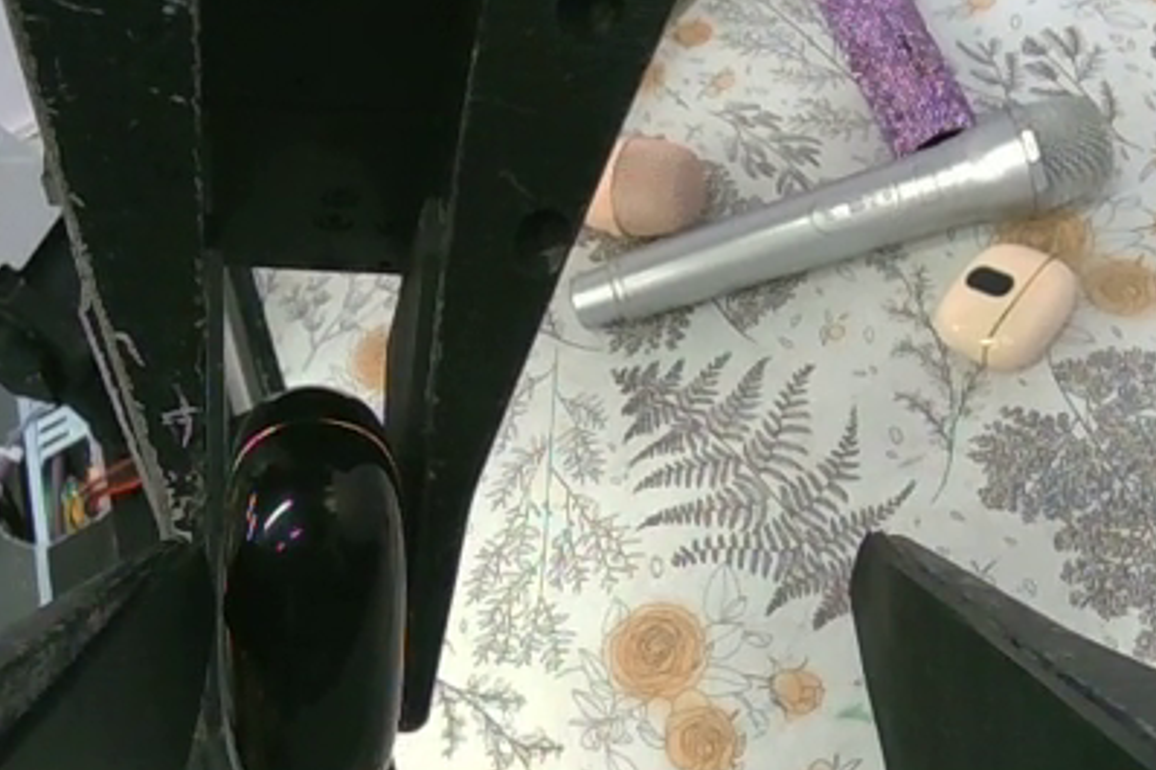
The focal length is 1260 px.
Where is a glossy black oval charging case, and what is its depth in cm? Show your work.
Location: (315, 518)
Edges: (222, 601), (402, 601)
Apparent span = 402 - 222 = 180 px
Real span ~ 2.1 cm
Depth = focal length * real span / apparent span = 1260 * 2.1 / 180 = 14.7 cm
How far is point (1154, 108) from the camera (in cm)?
54.8
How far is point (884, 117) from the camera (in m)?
0.566
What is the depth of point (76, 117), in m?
0.140
